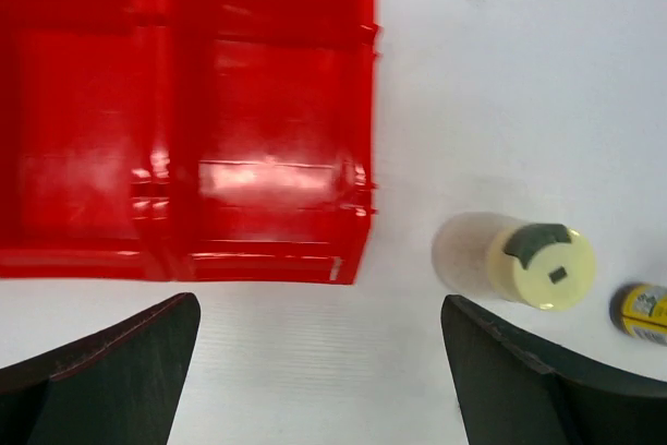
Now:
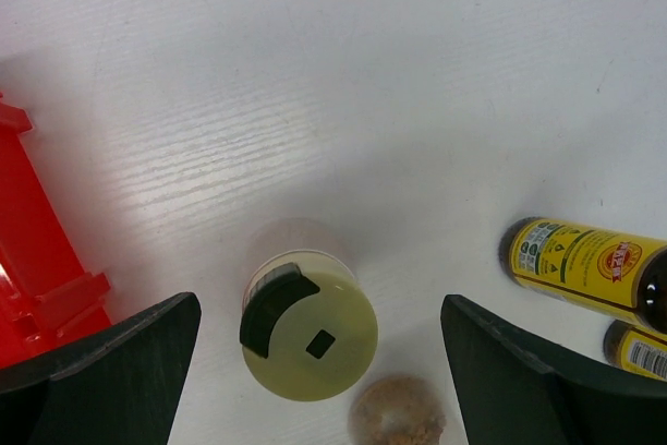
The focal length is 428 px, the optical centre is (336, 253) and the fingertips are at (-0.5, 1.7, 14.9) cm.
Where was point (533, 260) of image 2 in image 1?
[649, 306]
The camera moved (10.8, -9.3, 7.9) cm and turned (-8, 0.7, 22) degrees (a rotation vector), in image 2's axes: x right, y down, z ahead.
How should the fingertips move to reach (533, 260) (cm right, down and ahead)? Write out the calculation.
In image 1: (649, 306)
Lens distortion: small
With the camera's turn undone = (649, 306) rotated by (8, -0.7, -22) degrees = (631, 127)
Disparity in y = 127 - 260 = -133 px
Pixels from centre = 127 - 253 = -126 px
Depth = (focal length × move down - pixels from centre × move ahead) / disparity = (428 × (-9.3) - (-126) × 7.9) / (-133) = (-3980.4 - (-995.4)) / (-133) = -2985 / (-133) = 22.4 cm
Right of the camera = (x - centre x) × depth / focal length = (533 - 336) × 22.4 / 428 = 10.3 cm
Down from the camera = (y - centre y) × depth / focal length = (260 - 253) × 22.4 / 428 = 0.4 cm
From the fingertips = (right, down, depth) - fingertips = (10.3, 0.4, 22.4) - (-0.5, 1.7, 14.9) = (10.8, -1.3, 7.5) cm
If I closed now, would that point be between the fingertips? no
